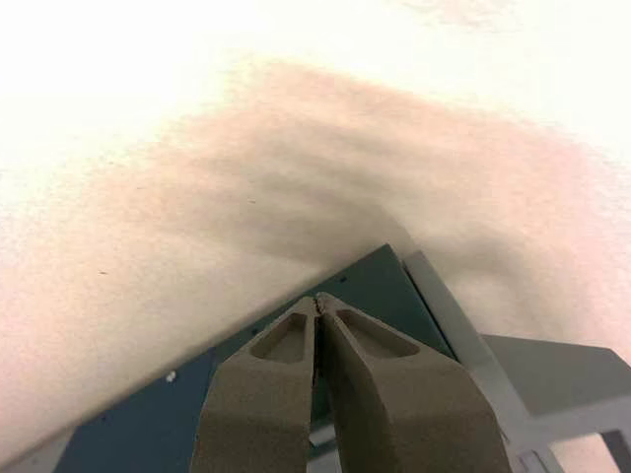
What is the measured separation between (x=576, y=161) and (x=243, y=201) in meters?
0.150

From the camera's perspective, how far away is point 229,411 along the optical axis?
0.070 metres

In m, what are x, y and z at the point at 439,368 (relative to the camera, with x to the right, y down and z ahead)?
(0.024, 0.026, 0.084)

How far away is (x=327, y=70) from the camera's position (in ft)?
0.553

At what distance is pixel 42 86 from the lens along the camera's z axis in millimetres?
162

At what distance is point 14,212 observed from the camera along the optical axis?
7.22 inches

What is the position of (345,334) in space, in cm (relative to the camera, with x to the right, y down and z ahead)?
(0.7, 2.4, 10.1)

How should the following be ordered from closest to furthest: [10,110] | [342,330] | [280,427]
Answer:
[280,427], [342,330], [10,110]

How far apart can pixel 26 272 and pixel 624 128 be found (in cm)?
28.3

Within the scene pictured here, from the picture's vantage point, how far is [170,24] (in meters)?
0.157

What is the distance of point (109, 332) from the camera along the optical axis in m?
0.213

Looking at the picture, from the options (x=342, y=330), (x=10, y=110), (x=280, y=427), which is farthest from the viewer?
(x=10, y=110)

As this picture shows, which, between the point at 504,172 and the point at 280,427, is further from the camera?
the point at 504,172

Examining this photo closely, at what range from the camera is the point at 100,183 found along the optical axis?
7.10 inches

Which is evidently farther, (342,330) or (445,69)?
(445,69)

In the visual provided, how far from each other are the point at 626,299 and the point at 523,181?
0.094 m

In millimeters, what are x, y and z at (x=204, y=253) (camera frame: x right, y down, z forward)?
(-53, 8, 197)

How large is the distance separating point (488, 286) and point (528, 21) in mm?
119

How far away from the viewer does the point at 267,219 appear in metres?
0.192

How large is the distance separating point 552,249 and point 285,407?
0.184 meters

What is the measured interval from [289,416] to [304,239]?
130 mm

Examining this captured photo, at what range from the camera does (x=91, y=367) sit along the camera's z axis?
221 millimetres
